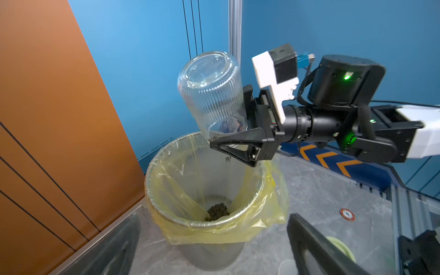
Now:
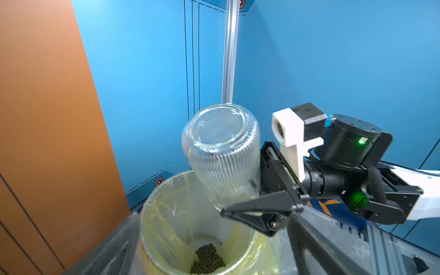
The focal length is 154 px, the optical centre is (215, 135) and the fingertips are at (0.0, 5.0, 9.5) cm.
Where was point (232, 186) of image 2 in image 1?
[217, 120]
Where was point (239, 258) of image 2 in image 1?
[243, 207]
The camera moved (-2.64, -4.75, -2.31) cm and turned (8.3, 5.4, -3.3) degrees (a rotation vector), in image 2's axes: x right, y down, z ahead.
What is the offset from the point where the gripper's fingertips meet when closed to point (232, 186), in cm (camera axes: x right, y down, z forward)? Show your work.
Same point in image 1: (217, 120)
Lens distortion: small, but non-square pixels can throw off triangulation
Estimated depth ≈ 16.2 cm
Right of the camera ≈ 1.8 cm
Down from the camera ≈ 5.1 cm
Offset = (right, down, depth) - fingertips = (1.8, 5.1, 16.2) - (0.0, 5.0, 9.5) = (1.8, 0.1, 6.7) cm
Would closing now pinch that exact spot? no
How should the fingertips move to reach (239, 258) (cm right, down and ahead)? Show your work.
Same point in image 1: (243, 207)
Lens distortion: small, but non-square pixels can throw off triangulation
Estimated depth ≈ 27.4 cm
Right of the camera ≈ 4.3 cm
Down from the camera ≈ 20.5 cm
Offset = (right, down, depth) - fingertips = (4.3, 20.5, 27.4) - (0.0, 5.0, 9.5) = (4.3, 15.5, 17.9) cm
Would closing now pinch that exact spot? no
